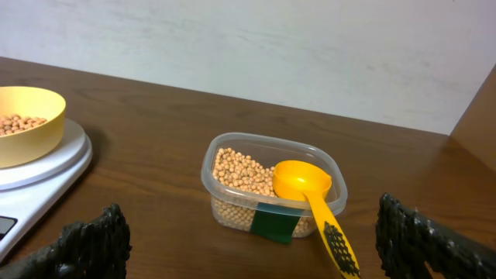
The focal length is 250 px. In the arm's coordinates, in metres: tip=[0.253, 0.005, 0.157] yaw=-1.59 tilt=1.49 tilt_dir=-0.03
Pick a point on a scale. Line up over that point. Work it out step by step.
Scale: pixel (35, 182)
Where the gripper would land: below the image
Offset right in the image ≈ -0.207 m
Offset up in the image ≈ 0.140 m
Image right, in the arm's axes = (cos(yaw), sin(yaw)) = (cos(-1.59), sin(-1.59)) = (-0.019, -1.000)
Image up, in the arm's axes = (-sin(yaw), cos(yaw)) = (1.000, -0.019)
Move = offset right × image right + offset up × image up = -0.207 × (-0.019, -1.000) + 0.140 × (1.000, -0.019) = (0.144, 0.204) m
New position = tip + move = (0.253, 0.005) + (0.144, 0.204) = (0.397, 0.209) m
Length of the move = √(0.144² + 0.204²) = 0.250 m
Lined up before the move (within 0.02 m)? 0.250 ≥ 0.02, so no
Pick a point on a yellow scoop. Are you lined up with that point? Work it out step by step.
Yellow scoop: pixel (302, 181)
Where the gripper would land: below the image
Offset right in the image ≈ 0.083 m
Offset up in the image ≈ 0.167 m
Image right, in the arm's axes = (cos(yaw), sin(yaw)) = (cos(-1.59), sin(-1.59)) = (-0.019, -1.000)
Image up, in the arm's axes = (-sin(yaw), cos(yaw)) = (1.000, -0.019)
Move = offset right × image right + offset up × image up = 0.083 × (-0.019, -1.000) + 0.167 × (1.000, -0.019) = (0.165, -0.086) m
New position = tip + move = (0.253, 0.005) + (0.165, -0.086) = (0.418, -0.081) m
Length of the move = √(0.165² + (-0.086)²) = 0.186 m
Lined up (within 0.02 m)? 0.186 ≥ 0.02, so no
